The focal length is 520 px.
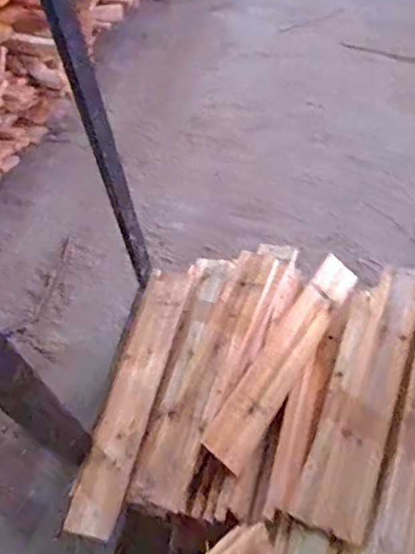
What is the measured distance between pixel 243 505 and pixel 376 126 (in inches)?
68.07

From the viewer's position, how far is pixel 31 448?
1.332 metres

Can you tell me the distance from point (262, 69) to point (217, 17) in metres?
0.444

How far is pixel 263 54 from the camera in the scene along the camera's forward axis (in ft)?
7.523

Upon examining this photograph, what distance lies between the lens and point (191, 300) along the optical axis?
3.854 feet

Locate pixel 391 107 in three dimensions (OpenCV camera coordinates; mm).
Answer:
(810, -746, 2208)

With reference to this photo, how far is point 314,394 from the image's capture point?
3.414 ft

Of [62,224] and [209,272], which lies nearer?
[209,272]

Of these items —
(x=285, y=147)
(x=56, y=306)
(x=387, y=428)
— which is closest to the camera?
(x=387, y=428)

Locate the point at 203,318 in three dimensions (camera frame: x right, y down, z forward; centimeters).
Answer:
(-0.8, 8.4, 112.5)

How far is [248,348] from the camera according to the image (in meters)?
1.038

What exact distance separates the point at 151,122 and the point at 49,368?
1135 mm

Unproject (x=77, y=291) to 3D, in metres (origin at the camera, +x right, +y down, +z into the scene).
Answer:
(-0.386, 0.039, 1.598)

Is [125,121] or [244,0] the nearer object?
[125,121]

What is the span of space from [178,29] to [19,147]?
1.193 m

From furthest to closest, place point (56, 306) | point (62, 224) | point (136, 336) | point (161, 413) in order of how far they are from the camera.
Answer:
point (62, 224), point (56, 306), point (136, 336), point (161, 413)

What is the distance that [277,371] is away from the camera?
103.6 centimetres

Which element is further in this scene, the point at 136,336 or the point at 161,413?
the point at 136,336

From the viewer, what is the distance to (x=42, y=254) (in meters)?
2.370

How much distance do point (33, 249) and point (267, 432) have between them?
1.656 m

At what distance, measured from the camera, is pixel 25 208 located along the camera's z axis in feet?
7.384

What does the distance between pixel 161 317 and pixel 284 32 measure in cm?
180.9

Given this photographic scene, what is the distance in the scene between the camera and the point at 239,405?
3.201 ft
